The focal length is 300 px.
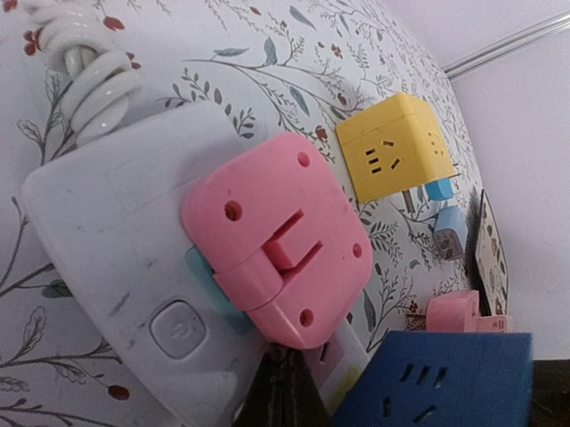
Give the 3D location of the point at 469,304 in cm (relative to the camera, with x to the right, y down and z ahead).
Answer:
(15.0, 7.7, 20.4)

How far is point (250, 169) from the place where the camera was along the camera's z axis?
9.0 centimetres

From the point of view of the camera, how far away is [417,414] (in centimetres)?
7.0

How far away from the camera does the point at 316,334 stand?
0.295ft

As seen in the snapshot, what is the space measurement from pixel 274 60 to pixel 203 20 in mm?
55

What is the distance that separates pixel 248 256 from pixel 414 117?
5.58 inches

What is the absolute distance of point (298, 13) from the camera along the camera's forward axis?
0.742ft

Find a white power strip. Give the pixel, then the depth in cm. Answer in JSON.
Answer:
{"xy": [108, 258], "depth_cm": 7.1}

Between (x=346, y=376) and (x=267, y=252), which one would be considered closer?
(x=267, y=252)

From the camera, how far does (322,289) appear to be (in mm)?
97

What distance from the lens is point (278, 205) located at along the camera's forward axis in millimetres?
94

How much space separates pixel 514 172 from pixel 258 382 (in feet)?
2.37

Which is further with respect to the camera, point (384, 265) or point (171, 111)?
point (384, 265)

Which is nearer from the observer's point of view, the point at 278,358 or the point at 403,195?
the point at 278,358

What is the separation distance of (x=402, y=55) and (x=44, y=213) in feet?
1.54

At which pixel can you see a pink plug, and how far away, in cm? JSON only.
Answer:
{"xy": [277, 241], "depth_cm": 9.0}

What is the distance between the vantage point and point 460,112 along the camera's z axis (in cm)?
59.2

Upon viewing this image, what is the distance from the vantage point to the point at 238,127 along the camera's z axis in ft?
0.50

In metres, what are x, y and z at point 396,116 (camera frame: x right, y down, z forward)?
(0.070, -0.057, 0.171)
